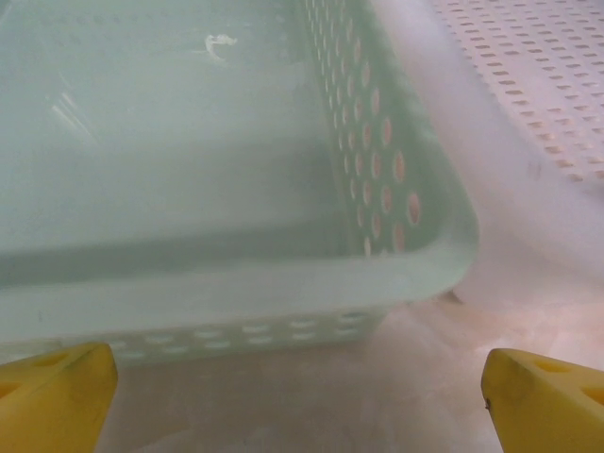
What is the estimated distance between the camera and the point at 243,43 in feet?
0.86

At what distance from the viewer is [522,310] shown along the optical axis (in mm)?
153

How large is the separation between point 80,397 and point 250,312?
4.3 centimetres

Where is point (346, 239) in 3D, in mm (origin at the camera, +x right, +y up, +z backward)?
(24, -4, -173)

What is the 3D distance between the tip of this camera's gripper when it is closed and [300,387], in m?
0.05

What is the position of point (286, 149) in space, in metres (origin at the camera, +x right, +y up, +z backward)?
(-0.005, 0.044, -0.205)

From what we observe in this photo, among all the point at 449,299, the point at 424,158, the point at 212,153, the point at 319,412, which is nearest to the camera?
the point at 424,158

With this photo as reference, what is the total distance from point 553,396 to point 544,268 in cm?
11.2

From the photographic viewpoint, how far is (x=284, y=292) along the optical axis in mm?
80

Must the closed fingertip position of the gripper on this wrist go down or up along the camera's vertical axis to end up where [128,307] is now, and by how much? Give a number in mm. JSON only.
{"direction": "up", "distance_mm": 18}

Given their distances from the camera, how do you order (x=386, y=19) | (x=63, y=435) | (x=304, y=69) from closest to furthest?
(x=63, y=435)
(x=304, y=69)
(x=386, y=19)

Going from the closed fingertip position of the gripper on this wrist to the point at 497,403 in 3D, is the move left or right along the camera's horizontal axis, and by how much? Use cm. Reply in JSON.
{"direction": "right", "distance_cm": 4.8}

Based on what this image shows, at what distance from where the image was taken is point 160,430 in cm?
13.3

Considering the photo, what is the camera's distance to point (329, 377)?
0.14 m

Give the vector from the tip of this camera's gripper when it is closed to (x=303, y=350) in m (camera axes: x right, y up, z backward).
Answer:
(0.002, -0.014, -0.053)

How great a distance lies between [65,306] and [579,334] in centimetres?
17.9

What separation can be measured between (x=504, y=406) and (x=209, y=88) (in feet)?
0.74

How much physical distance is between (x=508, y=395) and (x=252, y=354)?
0.09 metres

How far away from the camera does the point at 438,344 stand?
14.6 cm

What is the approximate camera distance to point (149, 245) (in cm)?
17.3

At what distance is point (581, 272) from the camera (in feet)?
0.53

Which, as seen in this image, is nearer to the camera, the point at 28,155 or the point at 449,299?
the point at 449,299

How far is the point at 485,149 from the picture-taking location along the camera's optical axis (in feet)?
0.66

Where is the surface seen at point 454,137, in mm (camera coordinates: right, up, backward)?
(88, 51, -205)

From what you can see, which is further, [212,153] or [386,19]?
[386,19]

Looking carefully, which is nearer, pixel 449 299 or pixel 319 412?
pixel 319 412

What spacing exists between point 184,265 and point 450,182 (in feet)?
0.39
